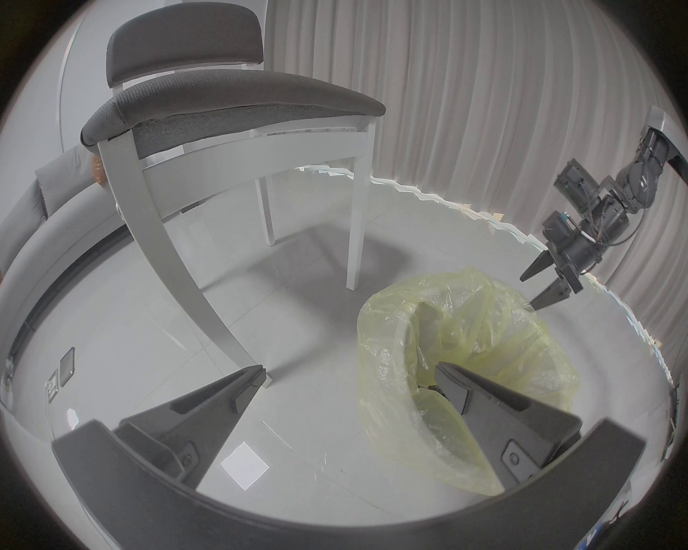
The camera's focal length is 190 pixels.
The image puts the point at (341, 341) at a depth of 41.7 cm.
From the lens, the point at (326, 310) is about 48.0 cm away.
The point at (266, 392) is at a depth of 31.8 cm.
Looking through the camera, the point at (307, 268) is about 59.5 cm away.
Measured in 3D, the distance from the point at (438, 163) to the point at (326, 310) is 123.3 cm.
